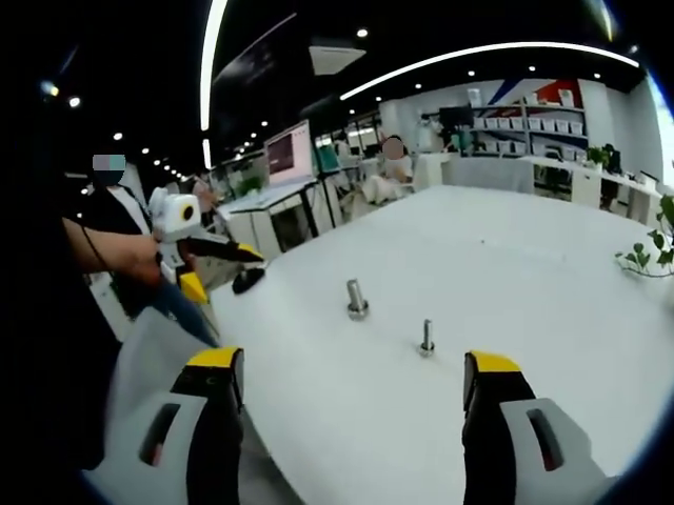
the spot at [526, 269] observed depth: 0.34 m
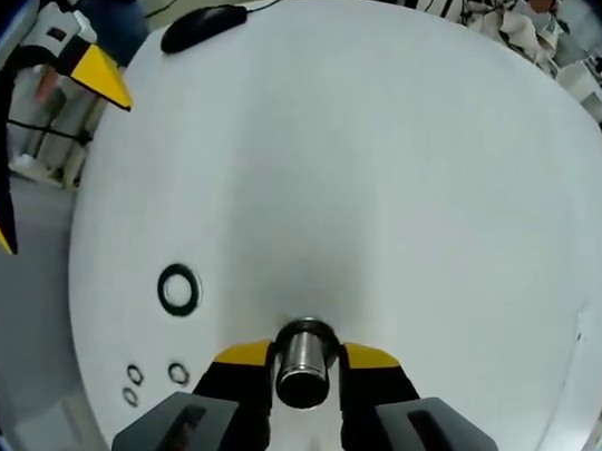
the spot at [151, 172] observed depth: 0.16 m
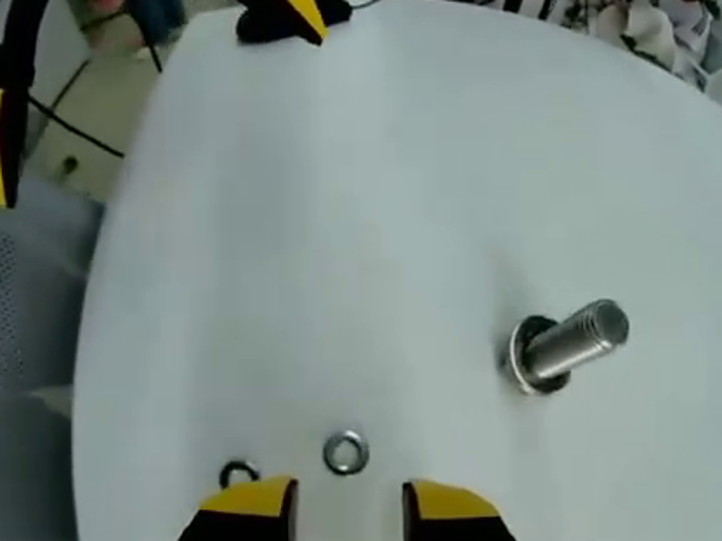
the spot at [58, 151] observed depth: 1.14 m
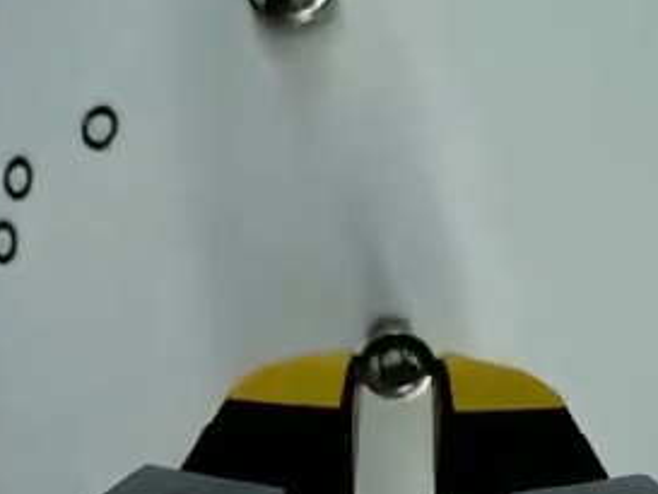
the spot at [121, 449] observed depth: 0.19 m
